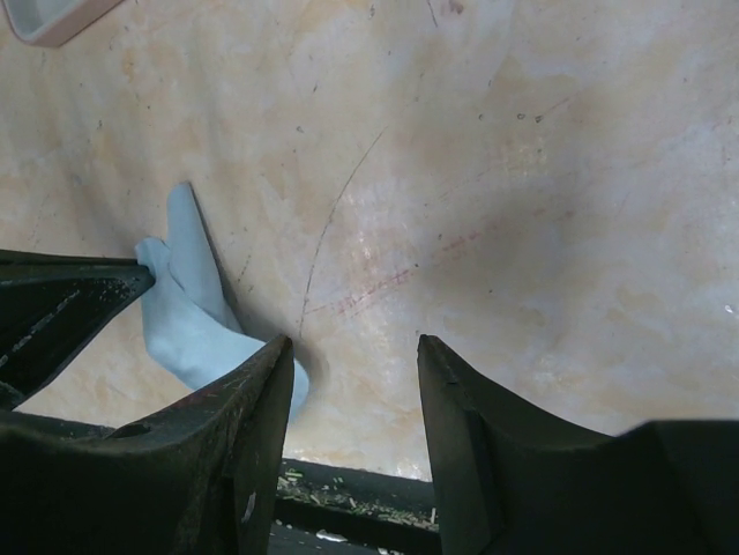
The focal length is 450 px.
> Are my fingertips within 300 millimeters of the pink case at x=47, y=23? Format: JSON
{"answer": true}
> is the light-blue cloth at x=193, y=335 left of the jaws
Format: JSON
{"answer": true}
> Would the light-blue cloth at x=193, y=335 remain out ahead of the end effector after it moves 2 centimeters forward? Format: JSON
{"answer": true}
